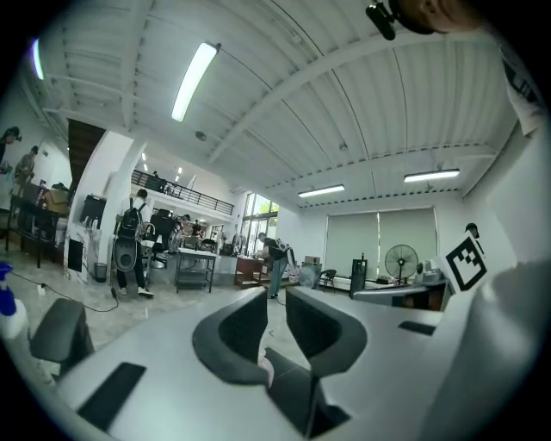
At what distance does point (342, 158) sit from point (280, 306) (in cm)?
365.7

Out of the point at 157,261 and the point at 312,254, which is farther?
the point at 312,254

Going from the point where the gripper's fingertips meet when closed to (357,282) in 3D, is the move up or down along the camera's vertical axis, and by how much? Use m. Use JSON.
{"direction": "down", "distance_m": 1.674}

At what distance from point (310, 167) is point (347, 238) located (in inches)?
119.71

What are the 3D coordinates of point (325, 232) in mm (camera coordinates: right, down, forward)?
(1995, 328, 5100)

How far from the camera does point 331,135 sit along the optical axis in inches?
80.80

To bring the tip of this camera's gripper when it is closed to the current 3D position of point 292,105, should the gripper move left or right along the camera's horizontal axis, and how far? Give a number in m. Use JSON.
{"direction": "right", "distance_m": 0.233}

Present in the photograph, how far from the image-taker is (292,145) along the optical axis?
97.77 inches

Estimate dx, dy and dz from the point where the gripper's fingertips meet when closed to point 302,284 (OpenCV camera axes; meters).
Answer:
(0.980, 2.277, 4.570)

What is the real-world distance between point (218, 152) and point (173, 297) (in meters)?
3.269

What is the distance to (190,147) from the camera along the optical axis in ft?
8.904

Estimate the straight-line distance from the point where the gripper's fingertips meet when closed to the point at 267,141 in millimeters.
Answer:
2977

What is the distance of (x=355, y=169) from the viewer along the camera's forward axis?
2609 mm

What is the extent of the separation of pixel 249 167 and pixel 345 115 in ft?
8.829

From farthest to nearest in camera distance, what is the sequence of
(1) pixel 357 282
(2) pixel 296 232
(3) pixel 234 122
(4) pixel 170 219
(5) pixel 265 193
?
(2) pixel 296 232, (5) pixel 265 193, (1) pixel 357 282, (4) pixel 170 219, (3) pixel 234 122

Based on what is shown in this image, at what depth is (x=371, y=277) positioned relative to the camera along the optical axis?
3.655 metres

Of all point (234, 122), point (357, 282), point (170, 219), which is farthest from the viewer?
point (357, 282)

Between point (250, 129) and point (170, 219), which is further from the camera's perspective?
point (170, 219)

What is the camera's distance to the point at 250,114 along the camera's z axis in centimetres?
171.6

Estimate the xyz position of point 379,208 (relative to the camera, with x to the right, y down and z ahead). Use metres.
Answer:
(3.519, -0.555, 3.782)

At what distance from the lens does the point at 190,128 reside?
2.120 metres

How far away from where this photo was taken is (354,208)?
14.493 feet

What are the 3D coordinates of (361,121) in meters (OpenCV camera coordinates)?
(1.400, -1.703, 1.601)

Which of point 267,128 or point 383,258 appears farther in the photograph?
point 383,258

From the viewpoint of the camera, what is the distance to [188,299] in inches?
83.25

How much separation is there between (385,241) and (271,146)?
449.4 centimetres

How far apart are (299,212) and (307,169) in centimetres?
293.4
